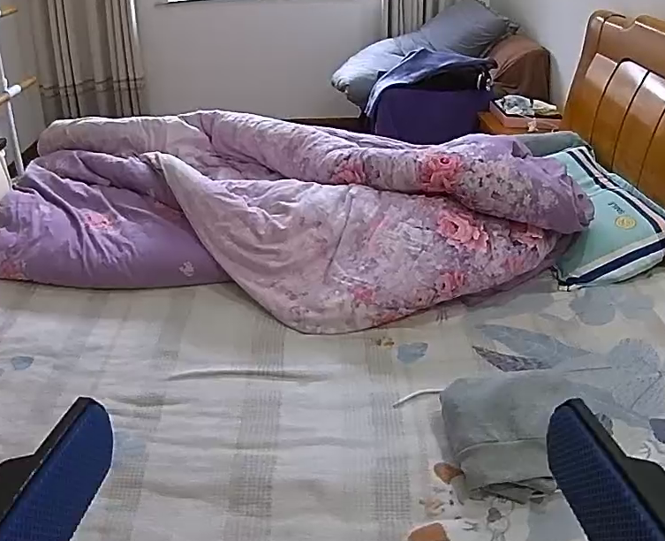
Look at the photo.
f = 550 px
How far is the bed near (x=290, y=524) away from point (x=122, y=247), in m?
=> 0.84 m
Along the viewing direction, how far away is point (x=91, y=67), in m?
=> 3.31 m
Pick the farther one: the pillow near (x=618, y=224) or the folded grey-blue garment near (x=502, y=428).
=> the pillow
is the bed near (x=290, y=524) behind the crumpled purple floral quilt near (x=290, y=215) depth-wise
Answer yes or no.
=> no
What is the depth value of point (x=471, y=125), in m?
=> 2.51 m
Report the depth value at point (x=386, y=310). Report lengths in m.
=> 1.18 m
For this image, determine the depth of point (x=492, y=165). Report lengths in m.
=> 1.23 m
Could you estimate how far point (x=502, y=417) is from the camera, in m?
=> 0.86 m
